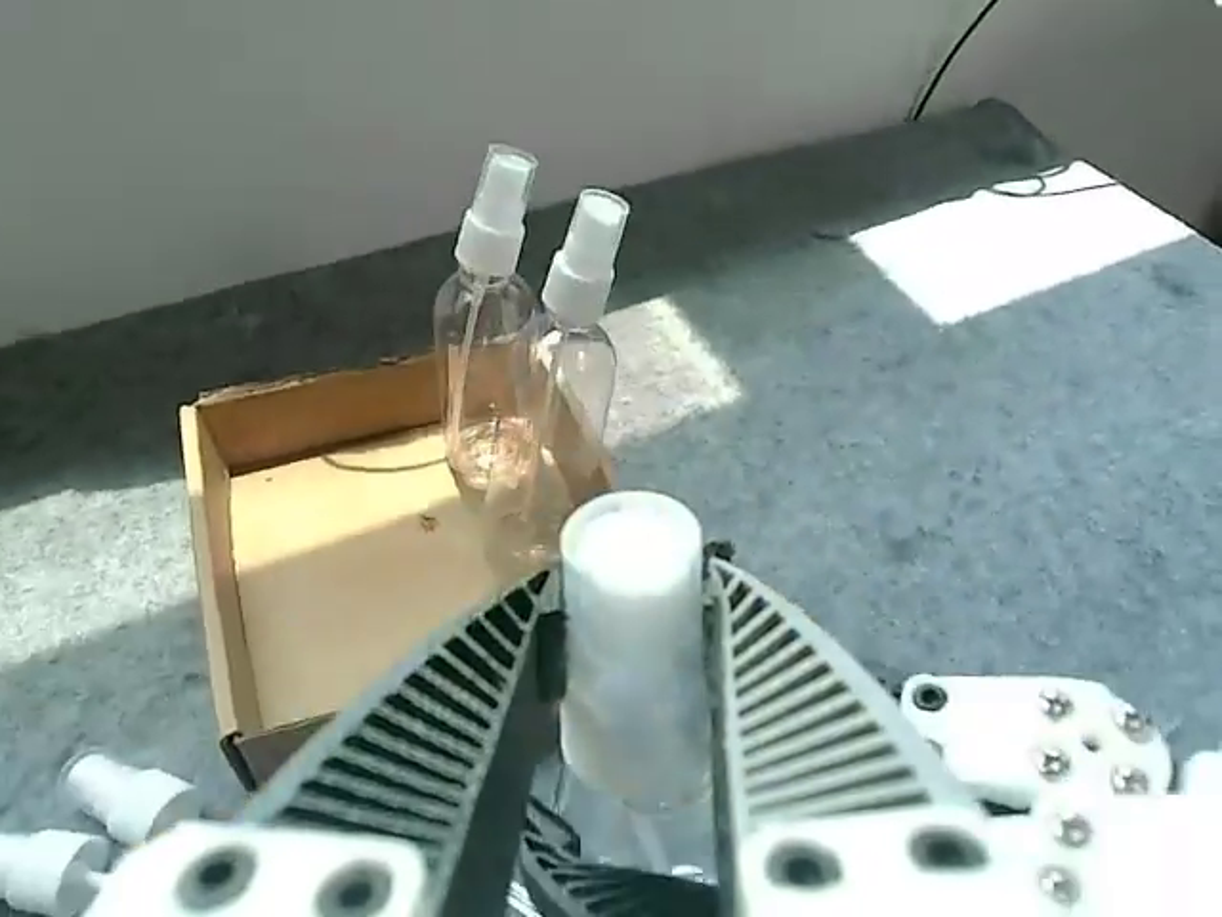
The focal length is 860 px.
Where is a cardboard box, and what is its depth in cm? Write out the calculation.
Pixel: (337, 535)
Opposite edges: (200, 594), (483, 548)
Apparent span = √((483 - 200)² + (594 - 548)²) = 287 px
True span ≈ 11.0 cm
Distance from the camera = focal length × true span / apparent span = 860 × 11.0 / 287 = 33.0 cm
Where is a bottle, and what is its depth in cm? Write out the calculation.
Pixel: (485, 306)
Opposite edges: (434, 320), (529, 320)
Apparent span = 529 - 434 = 95 px
True span ≈ 3.7 cm
Distance from the camera = focal length × true span / apparent span = 860 × 3.7 / 95 = 33.5 cm
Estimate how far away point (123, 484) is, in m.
0.37
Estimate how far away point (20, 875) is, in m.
0.25
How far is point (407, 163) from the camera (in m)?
0.46
